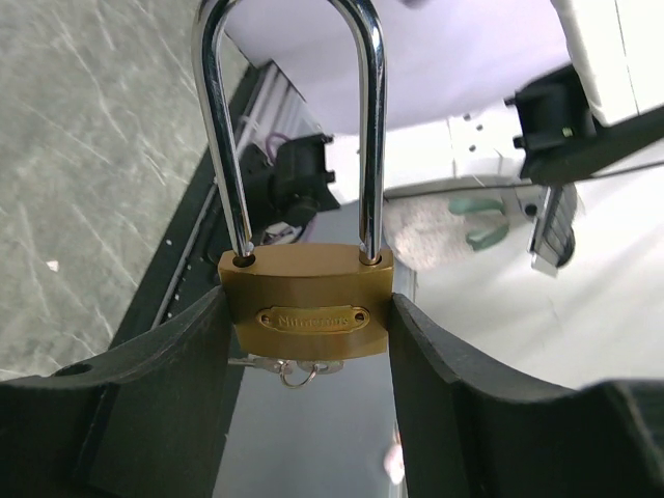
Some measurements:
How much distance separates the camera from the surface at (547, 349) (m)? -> 1.594 metres
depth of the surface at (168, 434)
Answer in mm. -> 83 millimetres
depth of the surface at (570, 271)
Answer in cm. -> 120.4 centimetres
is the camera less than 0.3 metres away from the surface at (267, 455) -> Nope
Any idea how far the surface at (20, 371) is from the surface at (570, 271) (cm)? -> 131.0 centimetres
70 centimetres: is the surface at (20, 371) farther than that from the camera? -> Nope
